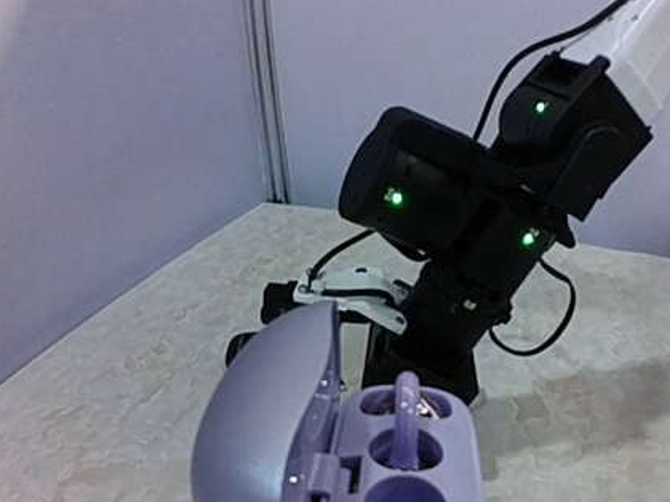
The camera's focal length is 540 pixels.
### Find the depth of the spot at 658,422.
36.9 cm

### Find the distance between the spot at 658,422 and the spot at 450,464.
38.5 cm

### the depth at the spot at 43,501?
36.6 cm

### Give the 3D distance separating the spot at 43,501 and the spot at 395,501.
40.9 cm

